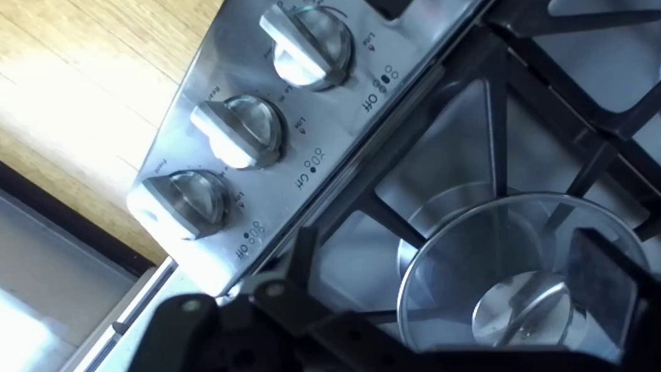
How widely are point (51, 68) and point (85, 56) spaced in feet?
0.356

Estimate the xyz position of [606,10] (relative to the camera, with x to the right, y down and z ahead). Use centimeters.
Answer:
(17.1, -10.8, 27.9)

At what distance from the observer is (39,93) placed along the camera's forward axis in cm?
135.9

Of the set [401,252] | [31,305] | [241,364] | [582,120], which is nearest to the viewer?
[241,364]

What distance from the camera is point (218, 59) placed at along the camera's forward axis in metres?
0.328

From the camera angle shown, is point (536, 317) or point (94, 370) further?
point (94, 370)

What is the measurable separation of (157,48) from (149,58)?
0.120 ft

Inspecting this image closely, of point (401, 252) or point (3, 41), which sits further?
point (3, 41)

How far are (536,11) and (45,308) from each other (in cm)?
128.0

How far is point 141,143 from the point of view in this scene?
4.528ft

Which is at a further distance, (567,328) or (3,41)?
(3,41)

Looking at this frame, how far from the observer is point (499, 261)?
318 mm

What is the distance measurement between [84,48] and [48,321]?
0.721 meters

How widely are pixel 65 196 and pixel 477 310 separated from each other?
4.739 feet

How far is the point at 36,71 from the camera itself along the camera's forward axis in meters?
1.342

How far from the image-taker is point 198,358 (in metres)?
0.093

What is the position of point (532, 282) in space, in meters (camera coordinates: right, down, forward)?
(0.141, 0.067, 0.314)

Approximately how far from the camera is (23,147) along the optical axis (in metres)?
1.412

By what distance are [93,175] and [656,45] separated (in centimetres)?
145.5

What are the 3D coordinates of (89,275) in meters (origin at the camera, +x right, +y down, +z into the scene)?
(-0.680, 0.255, 1.339)

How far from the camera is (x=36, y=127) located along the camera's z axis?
1392 millimetres

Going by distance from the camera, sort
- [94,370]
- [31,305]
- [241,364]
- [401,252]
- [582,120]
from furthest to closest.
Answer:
[31,305], [94,370], [401,252], [582,120], [241,364]

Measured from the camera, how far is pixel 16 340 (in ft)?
3.460
